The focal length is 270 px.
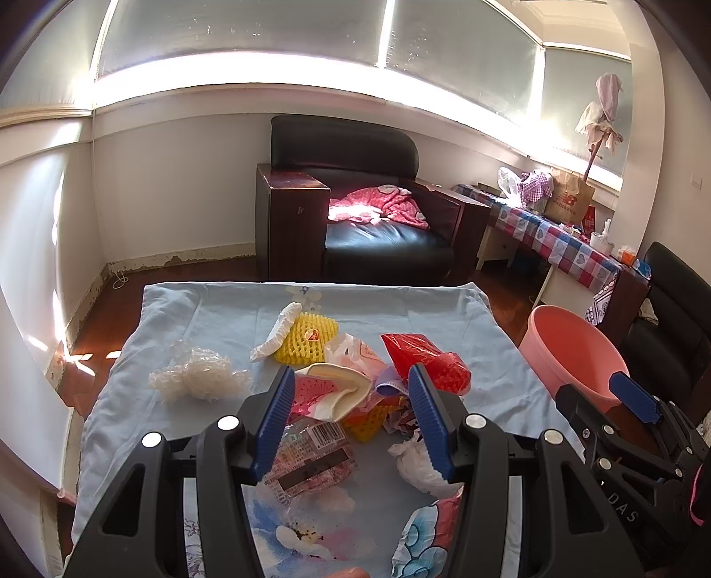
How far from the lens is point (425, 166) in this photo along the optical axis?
5.211 feet

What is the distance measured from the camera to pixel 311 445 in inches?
6.68

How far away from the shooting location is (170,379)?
0.662ft

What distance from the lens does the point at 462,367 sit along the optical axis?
198mm

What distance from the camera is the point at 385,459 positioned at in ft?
0.68

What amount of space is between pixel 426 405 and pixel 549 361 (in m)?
0.30

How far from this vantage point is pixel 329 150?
1.16m

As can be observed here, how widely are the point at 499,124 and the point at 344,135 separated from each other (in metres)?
1.33

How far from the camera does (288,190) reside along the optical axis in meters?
0.71

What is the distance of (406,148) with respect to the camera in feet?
4.28

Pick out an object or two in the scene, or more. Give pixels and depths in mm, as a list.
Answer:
- bench (222, 320): 322 mm

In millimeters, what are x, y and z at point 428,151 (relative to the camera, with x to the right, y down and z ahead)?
(483, -967, 1525)

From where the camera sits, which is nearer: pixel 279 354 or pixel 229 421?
pixel 229 421

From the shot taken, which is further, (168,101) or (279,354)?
(168,101)

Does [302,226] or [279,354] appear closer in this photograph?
[279,354]

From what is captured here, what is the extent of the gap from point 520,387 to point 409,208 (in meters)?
1.08

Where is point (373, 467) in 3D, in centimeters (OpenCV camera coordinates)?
(1.7, 13.8, 20.0)

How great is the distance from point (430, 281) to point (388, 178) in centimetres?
61.2
